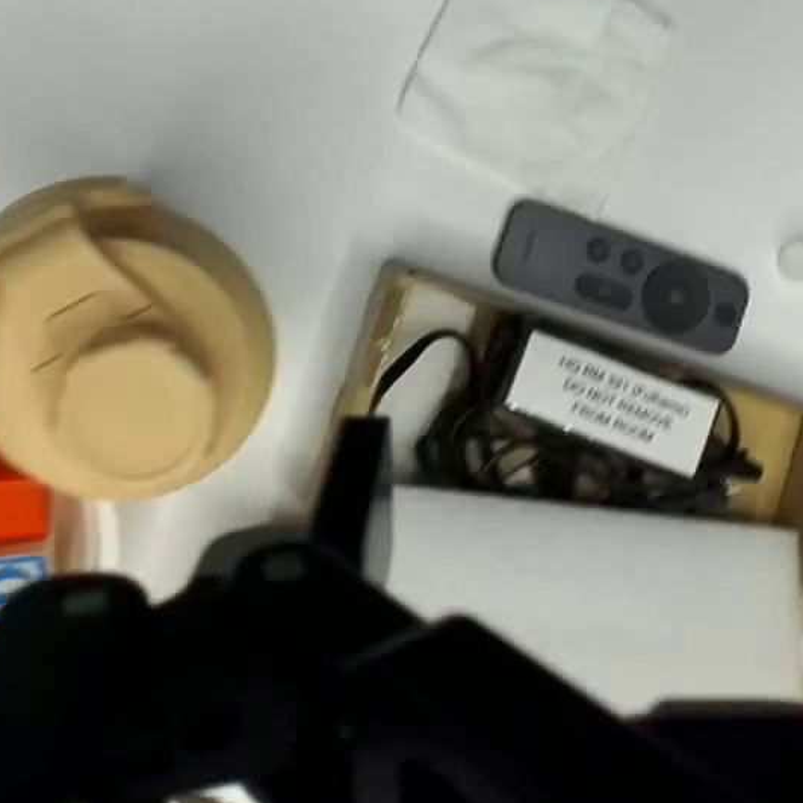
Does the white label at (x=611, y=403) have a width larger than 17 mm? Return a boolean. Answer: True
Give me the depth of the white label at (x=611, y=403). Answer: Looks like 519 mm.
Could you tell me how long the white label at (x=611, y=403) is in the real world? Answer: 101 mm, roughly.
